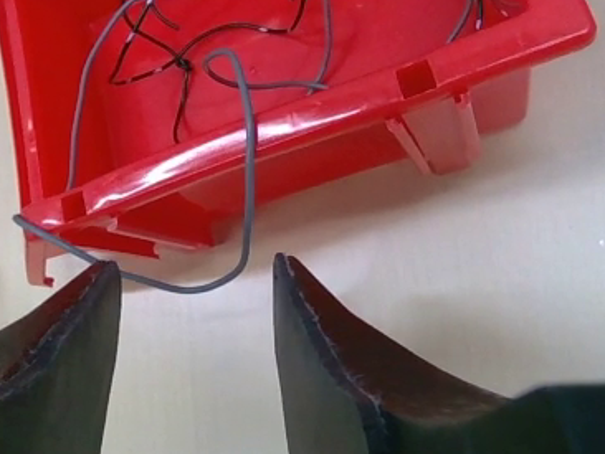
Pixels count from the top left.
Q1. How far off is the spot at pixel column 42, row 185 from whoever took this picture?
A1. 0.208 m

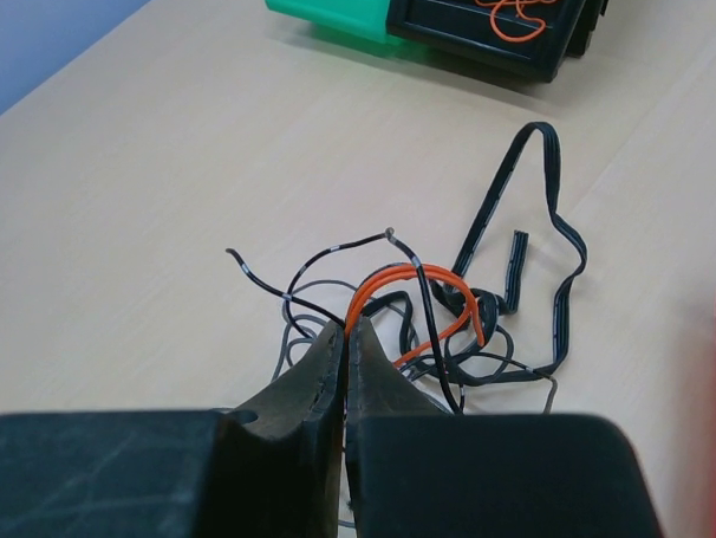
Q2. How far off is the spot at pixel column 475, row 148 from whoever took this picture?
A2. 0.288 m

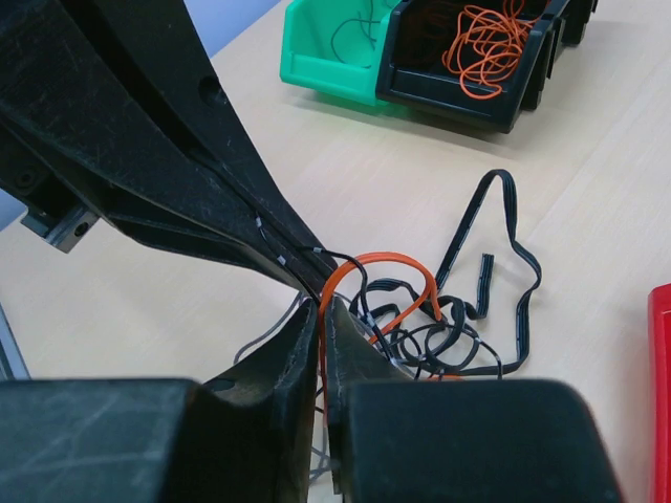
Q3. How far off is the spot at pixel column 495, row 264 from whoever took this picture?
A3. 0.271 m

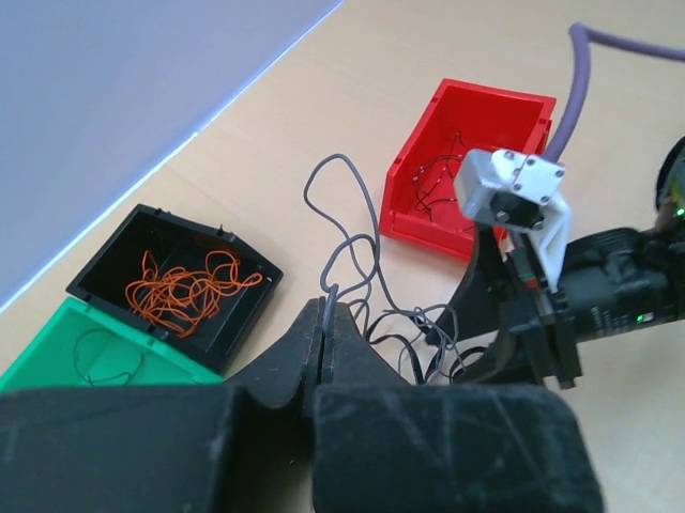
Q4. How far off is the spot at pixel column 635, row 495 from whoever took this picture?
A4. 0.315 m

